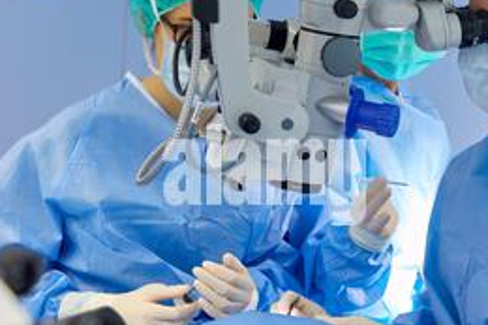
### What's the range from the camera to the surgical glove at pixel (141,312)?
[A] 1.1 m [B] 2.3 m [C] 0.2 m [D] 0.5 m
B

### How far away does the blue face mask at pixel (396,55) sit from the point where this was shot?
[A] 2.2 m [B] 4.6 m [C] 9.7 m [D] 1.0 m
A

